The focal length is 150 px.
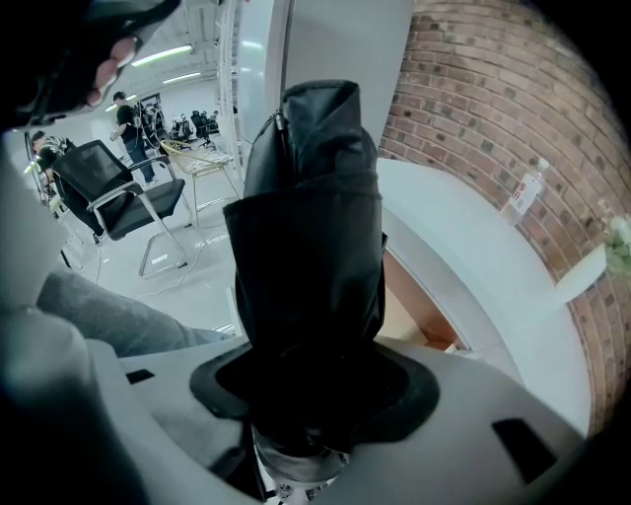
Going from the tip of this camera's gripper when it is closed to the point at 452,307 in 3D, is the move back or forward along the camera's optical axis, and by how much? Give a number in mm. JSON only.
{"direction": "forward", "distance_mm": 34}

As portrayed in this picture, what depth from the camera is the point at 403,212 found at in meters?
0.13

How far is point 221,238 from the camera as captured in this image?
0.99 m

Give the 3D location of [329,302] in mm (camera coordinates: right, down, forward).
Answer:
(6, 22, 68)

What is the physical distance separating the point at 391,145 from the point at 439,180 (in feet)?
1.53

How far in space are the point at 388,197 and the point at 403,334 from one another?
278 millimetres

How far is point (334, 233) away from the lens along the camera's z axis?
6.1cm

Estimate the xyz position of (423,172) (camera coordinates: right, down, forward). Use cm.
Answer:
(24.9, -19.6, 27.6)

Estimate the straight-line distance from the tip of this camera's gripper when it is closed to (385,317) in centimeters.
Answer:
25.6

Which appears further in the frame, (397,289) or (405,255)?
(397,289)

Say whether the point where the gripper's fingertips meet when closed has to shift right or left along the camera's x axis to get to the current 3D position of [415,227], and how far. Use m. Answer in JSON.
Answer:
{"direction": "right", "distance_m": 0.097}

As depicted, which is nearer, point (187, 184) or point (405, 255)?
point (405, 255)

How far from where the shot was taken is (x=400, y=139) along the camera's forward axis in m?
0.53

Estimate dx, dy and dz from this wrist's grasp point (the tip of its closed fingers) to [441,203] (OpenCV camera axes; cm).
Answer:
(19.1, -13.1, 6.9)

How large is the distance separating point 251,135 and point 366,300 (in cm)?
66.2

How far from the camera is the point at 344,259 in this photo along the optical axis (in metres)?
0.07

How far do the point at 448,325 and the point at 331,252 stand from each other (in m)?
0.23

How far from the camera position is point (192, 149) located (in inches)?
95.43

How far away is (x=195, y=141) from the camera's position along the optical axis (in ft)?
8.53

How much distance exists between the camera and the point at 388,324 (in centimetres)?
28.5

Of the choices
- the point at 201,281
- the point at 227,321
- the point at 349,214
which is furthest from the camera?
the point at 201,281

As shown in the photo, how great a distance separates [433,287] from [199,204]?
5.758ft

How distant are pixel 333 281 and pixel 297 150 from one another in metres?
0.07

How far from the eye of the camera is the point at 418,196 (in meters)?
0.17

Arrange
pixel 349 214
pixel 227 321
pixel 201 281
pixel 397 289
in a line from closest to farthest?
1. pixel 349 214
2. pixel 397 289
3. pixel 227 321
4. pixel 201 281

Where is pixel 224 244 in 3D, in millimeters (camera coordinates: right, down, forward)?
(-653, -85, 958)

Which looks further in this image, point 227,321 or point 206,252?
point 206,252
